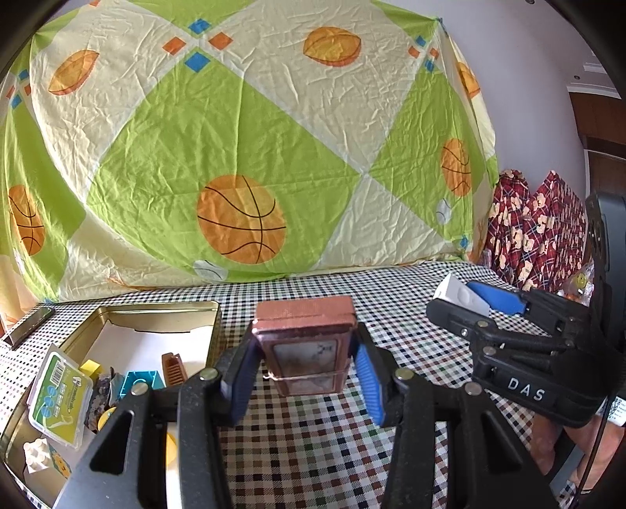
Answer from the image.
Quick sanity check: the spot at [411, 211] more than 0.4 metres out from the camera?
=> Yes.
Which is farther out, the spot at [457, 338] or the spot at [367, 356]?
=> The spot at [457, 338].
The spot at [421, 197]: how much farther than the spot at [142, 277]? Give it in m.
=> 0.106 metres.
the depth at the spot at [210, 119]? Give it in m.
=> 0.320 metres.
Find the depth of the spot at [271, 239]. Give it in m.
=> 0.419 metres.
